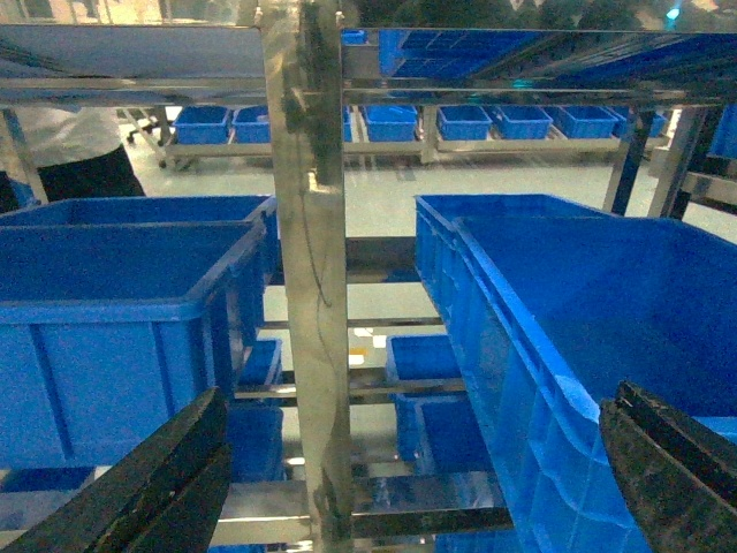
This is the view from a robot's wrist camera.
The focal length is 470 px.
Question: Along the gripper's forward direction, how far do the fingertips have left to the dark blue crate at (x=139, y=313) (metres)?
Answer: 0.244 metres

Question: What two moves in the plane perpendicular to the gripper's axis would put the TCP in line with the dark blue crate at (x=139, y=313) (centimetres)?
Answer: left 20.3 centimetres, down 14.4 centimetres

